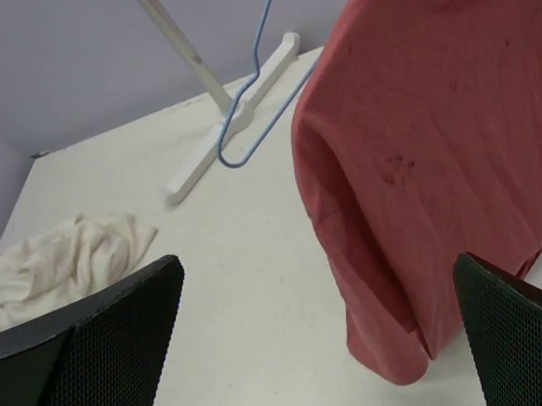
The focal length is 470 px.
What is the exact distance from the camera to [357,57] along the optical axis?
24.0 cm

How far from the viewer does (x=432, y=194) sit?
305 millimetres

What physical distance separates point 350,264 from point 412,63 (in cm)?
12.8

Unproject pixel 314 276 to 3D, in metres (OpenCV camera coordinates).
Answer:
(0.053, 0.089, 0.559)

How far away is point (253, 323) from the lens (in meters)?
0.568

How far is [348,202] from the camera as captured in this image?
28.0 cm

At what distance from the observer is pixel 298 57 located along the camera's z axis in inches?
32.24

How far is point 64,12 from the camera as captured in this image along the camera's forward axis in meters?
0.826

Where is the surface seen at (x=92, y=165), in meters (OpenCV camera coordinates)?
(-0.350, -0.074, 0.958)

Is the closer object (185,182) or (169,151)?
(185,182)

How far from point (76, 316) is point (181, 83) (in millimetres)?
887

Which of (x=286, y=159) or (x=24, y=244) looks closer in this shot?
(x=286, y=159)

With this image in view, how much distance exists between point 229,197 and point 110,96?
1.402 feet

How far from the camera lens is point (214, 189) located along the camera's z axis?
73.8 centimetres

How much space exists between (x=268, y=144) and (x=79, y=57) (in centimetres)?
42.9

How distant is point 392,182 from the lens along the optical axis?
28.4 cm

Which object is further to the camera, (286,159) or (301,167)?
(286,159)

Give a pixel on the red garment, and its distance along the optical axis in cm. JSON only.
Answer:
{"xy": [443, 143], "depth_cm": 29.5}
